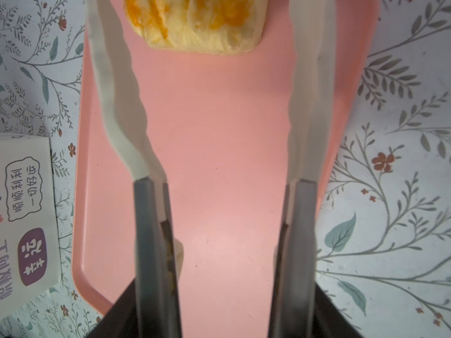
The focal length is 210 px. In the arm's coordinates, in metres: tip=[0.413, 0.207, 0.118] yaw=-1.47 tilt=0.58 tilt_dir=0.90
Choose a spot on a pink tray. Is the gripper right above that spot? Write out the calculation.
Pink tray: pixel (218, 140)
Spot straight below the gripper: (269, 200)
Offset right in the image ≈ -0.046 m
Offset up in the image ≈ 0.046 m
Image right, in the arm's axes = (cos(yaw), sin(yaw)) = (cos(-1.47), sin(-1.47)) = (0.101, -0.995)
Image up, in the arm's axes = (-sin(yaw), cos(yaw)) = (0.995, 0.101)
Move = offset right · image right + offset up · image up = -0.046 · (0.101, -0.995) + 0.046 · (0.995, 0.101) = (0.041, 0.050) m
Goal = tip + move = (0.413, 0.207) + (0.041, 0.050) = (0.454, 0.257) m
Length of the move = √(0.041² + 0.050²) = 0.065 m
Lined up (within 0.02 m)? 0.065 ≥ 0.02, so no
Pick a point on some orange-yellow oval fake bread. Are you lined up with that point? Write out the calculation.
Orange-yellow oval fake bread: pixel (195, 2)
Spot straight below the gripper: (269, 200)
Offset right in the image ≈ -0.039 m
Offset up in the image ≈ 0.134 m
Image right, in the arm's axes = (cos(yaw), sin(yaw)) = (cos(-1.47), sin(-1.47)) = (0.101, -0.995)
Image up, in the arm's axes = (-sin(yaw), cos(yaw)) = (0.995, 0.101)
Move = offset right · image right + offset up · image up = -0.039 · (0.101, -0.995) + 0.134 · (0.995, 0.101) = (0.129, 0.052) m
Goal = tip + move = (0.413, 0.207) + (0.129, 0.052) = (0.542, 0.259) m
Length of the move = √(0.129² + 0.052²) = 0.139 m
Lined up (within 0.02 m)? 0.139 ≥ 0.02, so no
